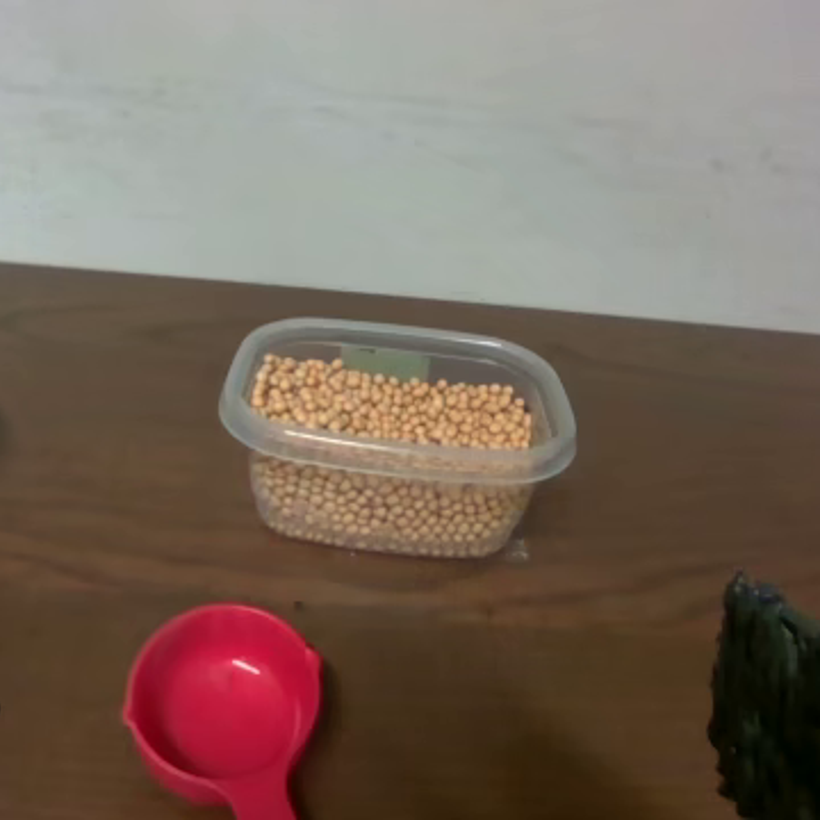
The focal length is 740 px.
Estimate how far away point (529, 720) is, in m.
0.279
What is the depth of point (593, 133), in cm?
55.7
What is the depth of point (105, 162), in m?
0.566
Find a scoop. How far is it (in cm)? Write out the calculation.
Position in the image: (222, 702)
Edge pixels: (127, 686), (309, 727)
Size in the image = √((309 − 127)² + (727 − 686)²) = 187 px
Actual size ≈ 6.3 cm
Distance = focal length × actual size / size in the image = 740 × 6.3 / 187 = 24.9 cm
